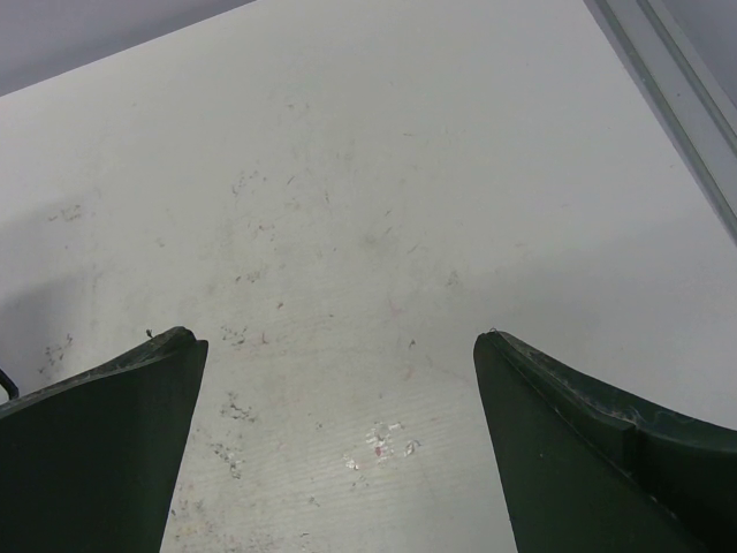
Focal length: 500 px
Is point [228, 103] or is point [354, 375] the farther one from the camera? point [228, 103]
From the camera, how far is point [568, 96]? 40.6cm
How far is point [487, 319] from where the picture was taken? 34.6cm
